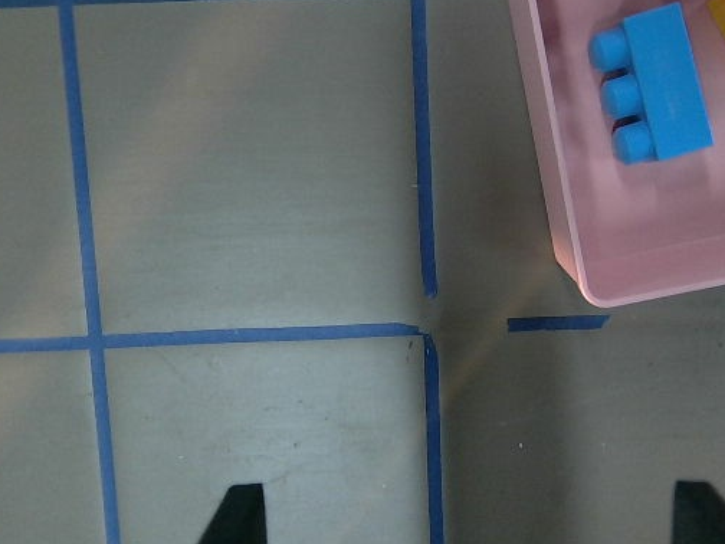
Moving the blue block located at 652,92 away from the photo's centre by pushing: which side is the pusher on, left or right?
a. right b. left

b.

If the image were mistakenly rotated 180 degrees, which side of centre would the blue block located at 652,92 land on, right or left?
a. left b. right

a.

